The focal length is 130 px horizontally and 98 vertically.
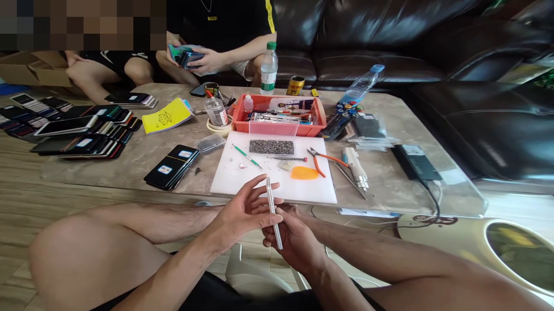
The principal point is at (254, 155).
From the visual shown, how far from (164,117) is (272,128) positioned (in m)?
0.431

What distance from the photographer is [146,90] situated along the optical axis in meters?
0.623

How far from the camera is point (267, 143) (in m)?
0.437

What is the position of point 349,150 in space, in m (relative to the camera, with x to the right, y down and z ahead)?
(0.306, -0.023, 0.433)

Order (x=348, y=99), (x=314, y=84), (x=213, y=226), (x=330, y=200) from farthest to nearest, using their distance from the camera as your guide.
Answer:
(x=314, y=84), (x=348, y=99), (x=330, y=200), (x=213, y=226)

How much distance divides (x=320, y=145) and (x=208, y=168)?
0.374 m

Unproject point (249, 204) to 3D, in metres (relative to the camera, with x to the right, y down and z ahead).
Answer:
(-0.009, 0.123, 0.259)

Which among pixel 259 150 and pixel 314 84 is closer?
pixel 259 150

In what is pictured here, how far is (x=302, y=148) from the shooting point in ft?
1.419

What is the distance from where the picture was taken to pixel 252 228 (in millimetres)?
194

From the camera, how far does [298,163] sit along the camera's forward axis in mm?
400

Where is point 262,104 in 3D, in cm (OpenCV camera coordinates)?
(3.2, -26.0, 51.8)

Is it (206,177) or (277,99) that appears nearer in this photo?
(206,177)

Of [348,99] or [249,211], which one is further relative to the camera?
[348,99]

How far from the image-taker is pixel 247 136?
1.477 ft

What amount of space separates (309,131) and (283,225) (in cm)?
36.0

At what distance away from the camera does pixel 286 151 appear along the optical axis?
421 millimetres

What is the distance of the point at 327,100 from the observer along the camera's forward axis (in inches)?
23.88

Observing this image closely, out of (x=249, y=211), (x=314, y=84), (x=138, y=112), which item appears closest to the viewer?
(x=249, y=211)

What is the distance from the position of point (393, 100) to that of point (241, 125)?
0.740 m

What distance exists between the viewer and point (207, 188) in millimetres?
381

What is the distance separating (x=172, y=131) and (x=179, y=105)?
139mm

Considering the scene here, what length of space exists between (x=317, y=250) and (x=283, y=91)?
2.518ft
